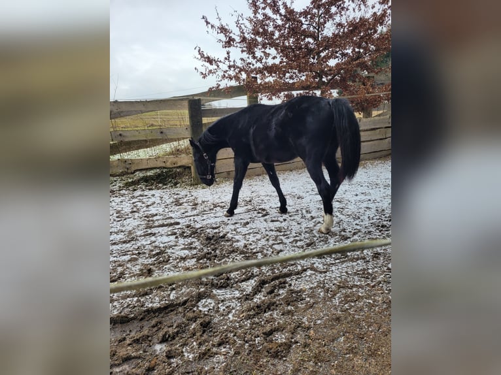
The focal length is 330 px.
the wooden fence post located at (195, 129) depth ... 4.59 m.
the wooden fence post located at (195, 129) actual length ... 1.17 m.
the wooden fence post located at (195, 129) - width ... 0.18 m.
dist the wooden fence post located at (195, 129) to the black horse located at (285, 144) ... 1.27 m.
